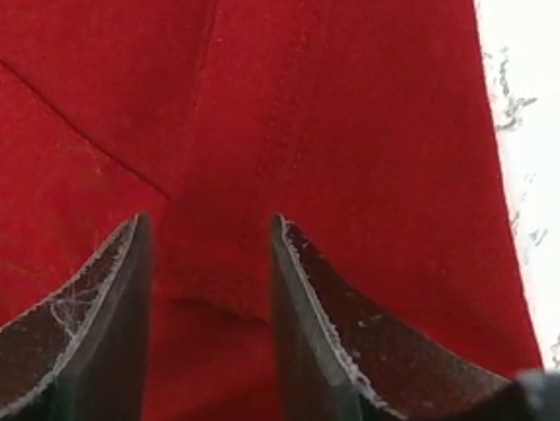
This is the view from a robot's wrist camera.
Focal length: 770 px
**Less than 20 cm from the camera: is that where the spot at pixel column 380, row 312 is?
A. No B. Yes**
B

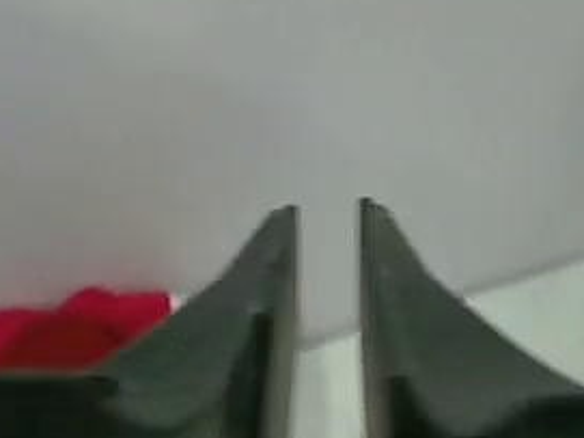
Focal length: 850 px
**Less than 200 cm from the camera: is that where the spot at pixel column 192, row 76 is?
A. Yes B. No**
A

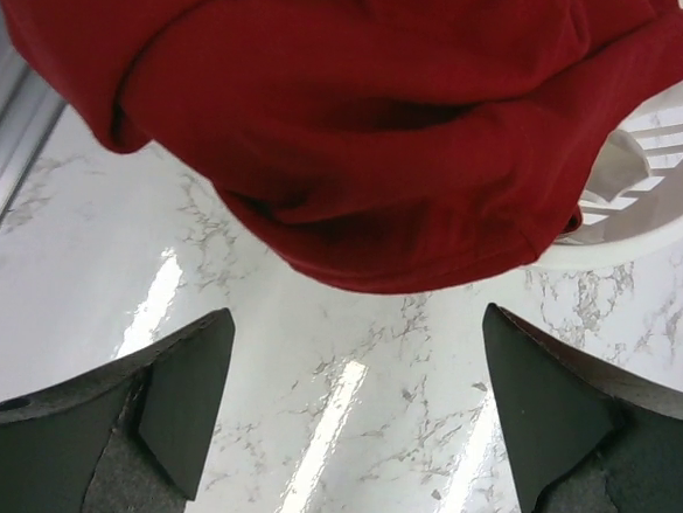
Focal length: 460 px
**Less than 30 cm from the camera: is that where the spot at pixel column 360, row 165 is?
A. No B. Yes**
B

